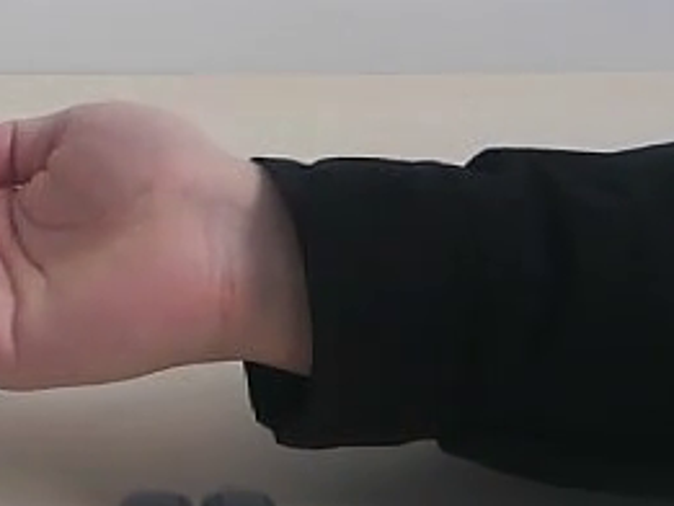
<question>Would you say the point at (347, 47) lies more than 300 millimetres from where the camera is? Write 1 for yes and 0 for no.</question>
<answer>1</answer>
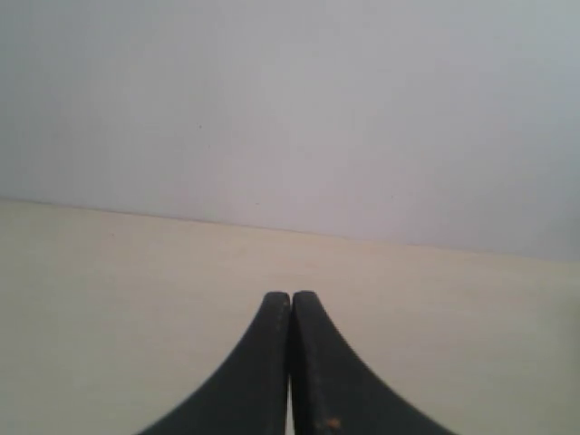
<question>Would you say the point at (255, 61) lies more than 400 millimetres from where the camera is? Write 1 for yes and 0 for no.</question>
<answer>1</answer>
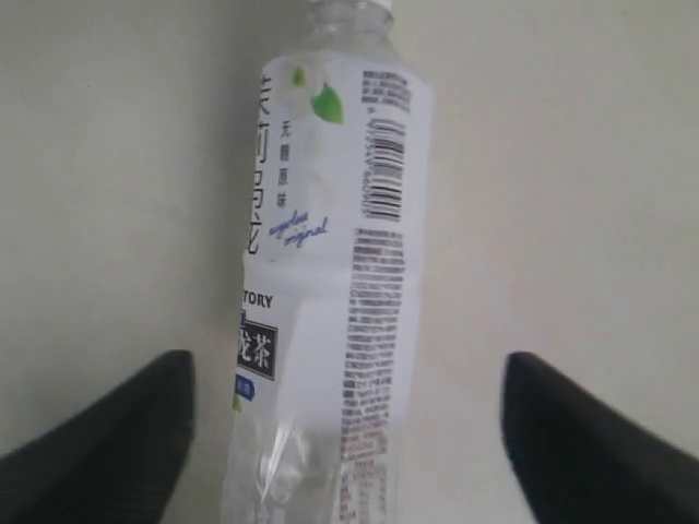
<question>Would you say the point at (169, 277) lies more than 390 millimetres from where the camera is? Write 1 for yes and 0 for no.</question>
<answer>0</answer>
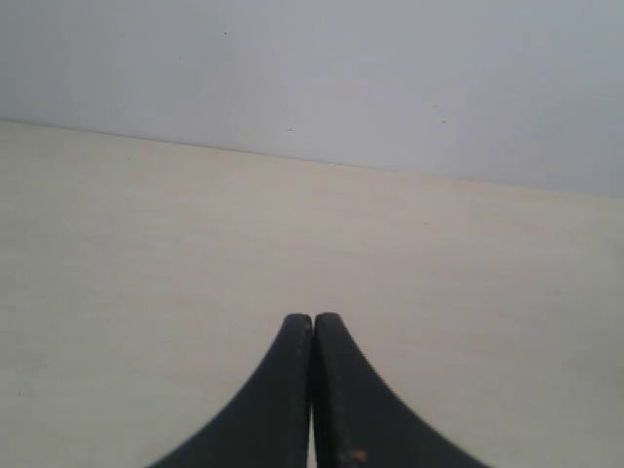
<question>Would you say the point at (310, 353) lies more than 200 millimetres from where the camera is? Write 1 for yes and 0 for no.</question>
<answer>0</answer>
